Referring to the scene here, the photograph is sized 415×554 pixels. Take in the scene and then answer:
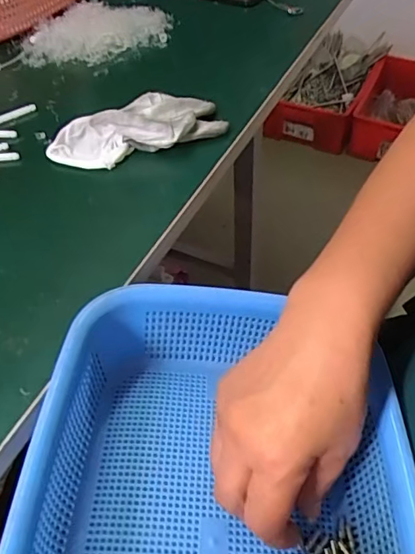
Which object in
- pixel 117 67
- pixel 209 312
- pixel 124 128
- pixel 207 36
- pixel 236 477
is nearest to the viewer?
pixel 236 477

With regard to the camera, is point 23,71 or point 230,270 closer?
point 23,71

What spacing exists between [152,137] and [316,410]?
27.9 centimetres

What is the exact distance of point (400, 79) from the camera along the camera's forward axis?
1606 millimetres

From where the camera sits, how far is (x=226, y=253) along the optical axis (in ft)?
3.680

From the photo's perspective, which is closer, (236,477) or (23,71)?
(236,477)

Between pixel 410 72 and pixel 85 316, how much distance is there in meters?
1.604

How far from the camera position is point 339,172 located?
1514 mm

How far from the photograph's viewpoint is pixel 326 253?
0.329m

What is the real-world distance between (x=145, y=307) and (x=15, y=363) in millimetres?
90

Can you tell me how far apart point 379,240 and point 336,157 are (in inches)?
51.23

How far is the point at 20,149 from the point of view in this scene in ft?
1.541

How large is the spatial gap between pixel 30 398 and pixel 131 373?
0.092 m

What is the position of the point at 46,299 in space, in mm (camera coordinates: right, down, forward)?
(-112, 15, 361)

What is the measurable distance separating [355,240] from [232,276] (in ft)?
2.797

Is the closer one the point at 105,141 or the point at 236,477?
the point at 236,477

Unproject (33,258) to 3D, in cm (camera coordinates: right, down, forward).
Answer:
(-13.1, -1.4, 39.0)

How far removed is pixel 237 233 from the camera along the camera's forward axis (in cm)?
108.5

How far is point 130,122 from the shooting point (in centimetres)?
44.1

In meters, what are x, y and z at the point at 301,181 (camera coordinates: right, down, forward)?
(0.275, -0.279, 1.490)

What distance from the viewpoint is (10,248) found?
15.52 inches

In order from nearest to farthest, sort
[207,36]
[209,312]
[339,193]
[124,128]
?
[209,312] < [124,128] < [207,36] < [339,193]

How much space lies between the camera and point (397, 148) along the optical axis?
362mm
